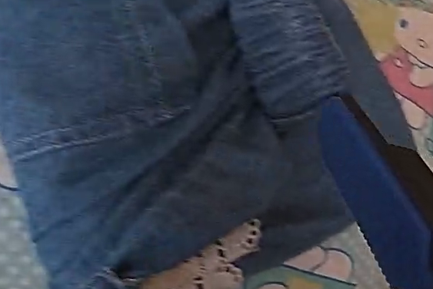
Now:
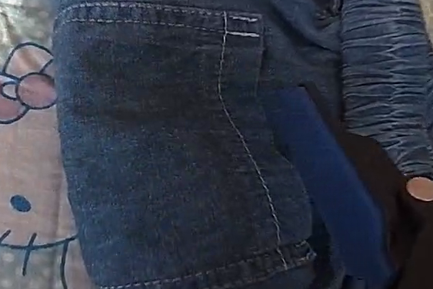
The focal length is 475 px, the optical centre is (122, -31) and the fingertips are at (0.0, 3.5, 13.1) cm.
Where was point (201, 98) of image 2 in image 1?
out of view
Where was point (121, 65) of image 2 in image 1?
out of view
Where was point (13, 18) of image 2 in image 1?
out of view
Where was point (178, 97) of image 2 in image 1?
out of view
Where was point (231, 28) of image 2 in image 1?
out of view
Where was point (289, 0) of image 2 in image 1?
out of view
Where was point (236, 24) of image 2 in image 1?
out of view
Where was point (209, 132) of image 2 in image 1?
[99, 7]
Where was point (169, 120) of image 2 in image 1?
out of view
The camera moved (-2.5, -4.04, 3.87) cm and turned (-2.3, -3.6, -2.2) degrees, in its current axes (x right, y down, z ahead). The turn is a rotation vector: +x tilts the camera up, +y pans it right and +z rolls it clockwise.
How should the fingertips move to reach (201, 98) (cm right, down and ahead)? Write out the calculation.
In image 1: out of view, so can't triangulate
Depth ≈ 14.5 cm
Right of the camera ≈ 2.5 cm
Down from the camera ≈ 4.1 cm
From the fingertips = (right, down, depth) - fingertips = (2.5, 4.1, 14.5) - (0.0, 3.5, 13.1) = (2.5, 0.6, 1.4) cm
Between the fingers? maybe
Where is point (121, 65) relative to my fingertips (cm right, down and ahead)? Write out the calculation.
In image 1: out of view, so can't triangulate
Depth ≈ 14.8 cm
Right of the camera = (x - centre x) · depth / focal length = (121 - 122) · 14.8 / 475 = 0.0 cm
Down from the camera = (y - centre y) · depth / focal length = (65 - (-31)) · 14.8 / 475 = 3.0 cm
From the fingertips = (right, down, depth) - fingertips = (0.0, 3.0, 14.8) - (0.0, 3.5, 13.1) = (0.0, -0.5, 1.7) cm
Between the fingers? no
